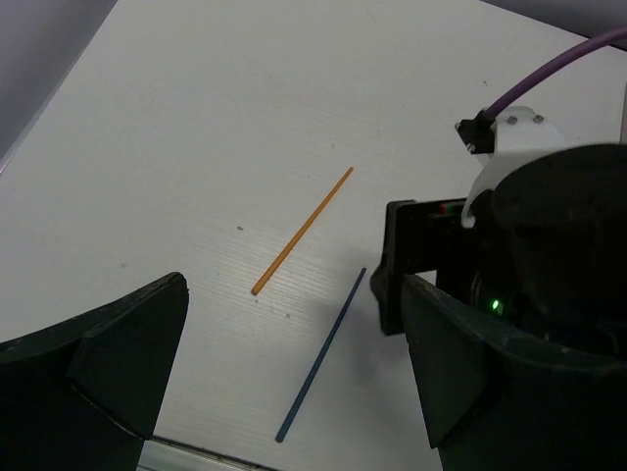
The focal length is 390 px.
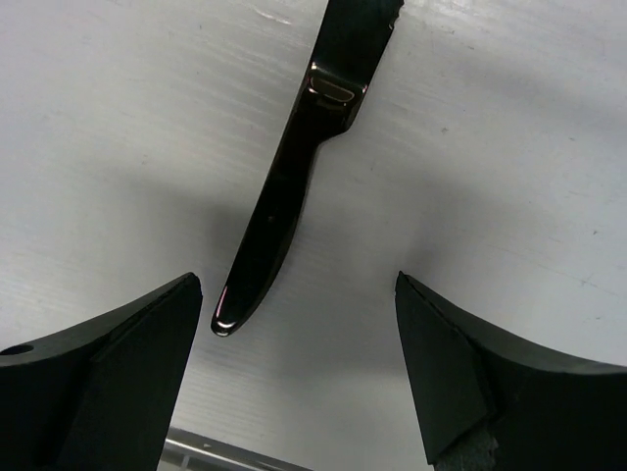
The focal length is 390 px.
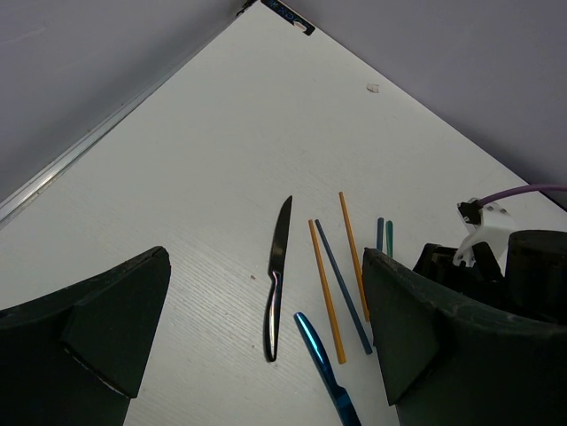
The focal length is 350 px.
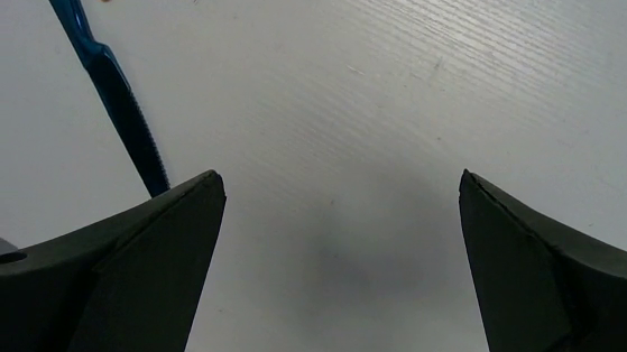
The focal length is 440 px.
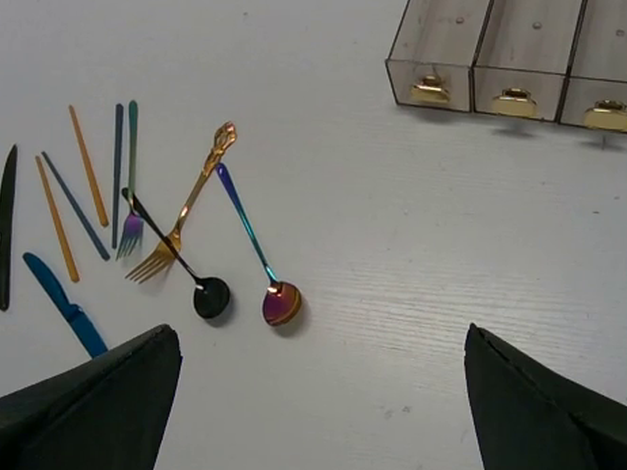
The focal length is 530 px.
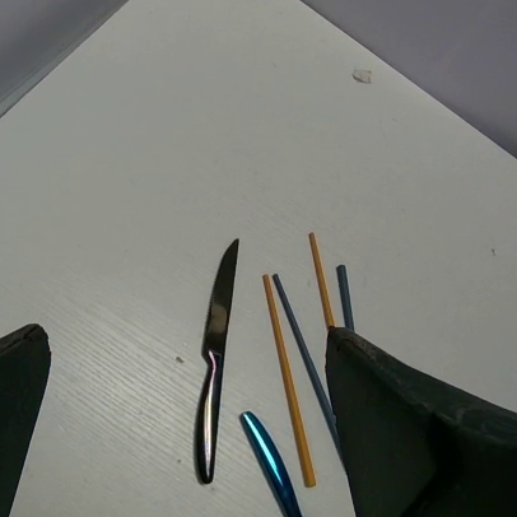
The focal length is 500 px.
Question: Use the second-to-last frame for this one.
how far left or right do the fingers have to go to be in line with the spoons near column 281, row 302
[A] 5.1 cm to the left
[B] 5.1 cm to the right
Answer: A

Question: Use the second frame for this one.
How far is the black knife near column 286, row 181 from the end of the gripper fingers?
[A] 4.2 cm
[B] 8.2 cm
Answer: A

